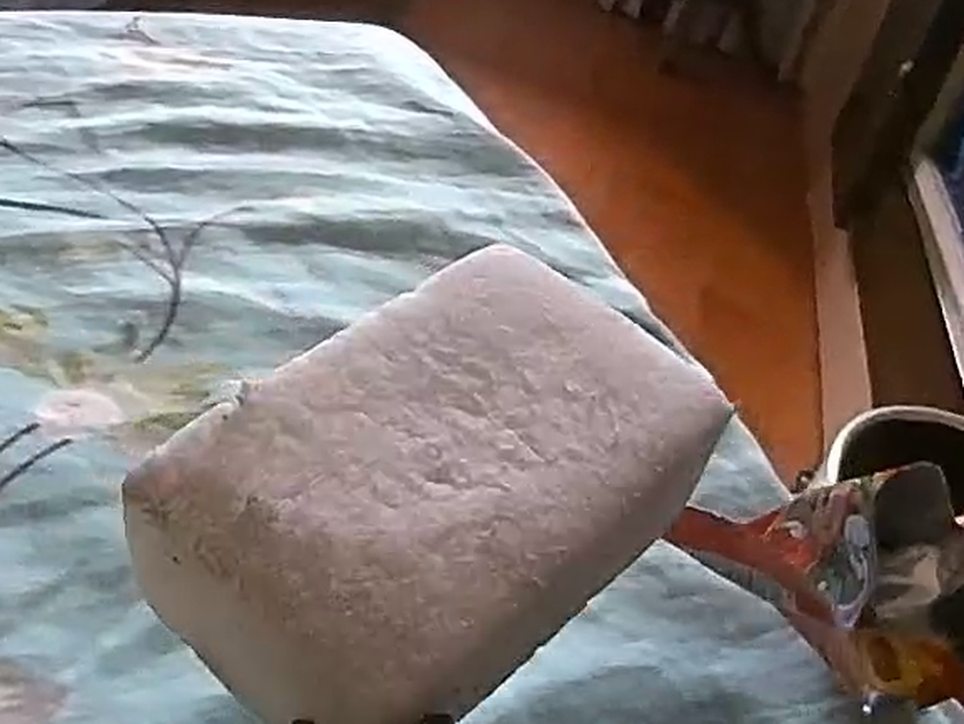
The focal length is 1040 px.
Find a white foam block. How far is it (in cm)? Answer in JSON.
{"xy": [366, 537], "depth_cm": 12.3}
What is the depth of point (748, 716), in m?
0.204
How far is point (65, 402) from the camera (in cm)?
22.7
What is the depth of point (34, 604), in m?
0.187
